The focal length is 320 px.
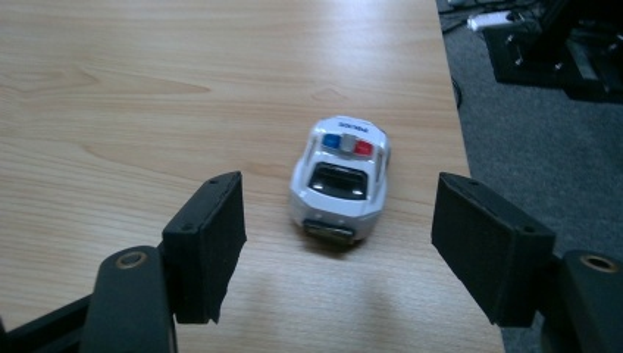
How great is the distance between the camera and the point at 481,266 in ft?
0.253

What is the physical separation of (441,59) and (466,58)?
3.838ft

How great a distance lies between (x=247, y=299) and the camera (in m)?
0.133

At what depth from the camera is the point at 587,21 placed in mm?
1307

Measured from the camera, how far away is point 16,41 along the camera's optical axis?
21.9 centimetres

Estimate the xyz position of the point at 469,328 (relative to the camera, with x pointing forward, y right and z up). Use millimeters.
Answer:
(128, 64, -62)

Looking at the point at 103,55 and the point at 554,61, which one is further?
the point at 554,61

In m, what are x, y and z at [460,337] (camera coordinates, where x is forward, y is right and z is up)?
(0.127, 0.060, -0.064)

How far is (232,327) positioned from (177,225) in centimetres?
7.7

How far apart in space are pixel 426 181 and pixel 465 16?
4.877 ft

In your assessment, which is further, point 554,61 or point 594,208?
point 554,61

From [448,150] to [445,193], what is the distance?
9.3cm

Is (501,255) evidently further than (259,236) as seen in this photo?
No

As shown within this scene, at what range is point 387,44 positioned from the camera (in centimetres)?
22.5

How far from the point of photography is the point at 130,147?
17.3 cm

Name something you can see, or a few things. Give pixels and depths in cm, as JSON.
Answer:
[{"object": "white toy police car", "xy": [338, 190], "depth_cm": 12.9}]

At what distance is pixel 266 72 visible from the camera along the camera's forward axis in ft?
0.680

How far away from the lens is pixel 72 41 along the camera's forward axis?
0.220 m
